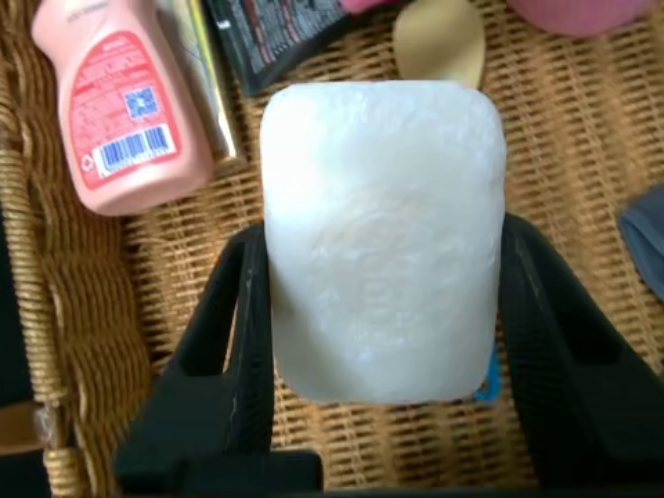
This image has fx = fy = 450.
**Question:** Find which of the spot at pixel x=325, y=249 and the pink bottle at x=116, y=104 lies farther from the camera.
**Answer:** Farther: the pink bottle at x=116, y=104

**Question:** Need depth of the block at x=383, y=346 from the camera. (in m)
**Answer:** It's about 0.108m away.

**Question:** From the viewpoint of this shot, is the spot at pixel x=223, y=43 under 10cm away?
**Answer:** no

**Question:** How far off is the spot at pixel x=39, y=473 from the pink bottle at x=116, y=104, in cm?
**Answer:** 17.6cm

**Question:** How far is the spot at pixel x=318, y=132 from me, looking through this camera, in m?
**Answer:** I'd estimate 0.098m.

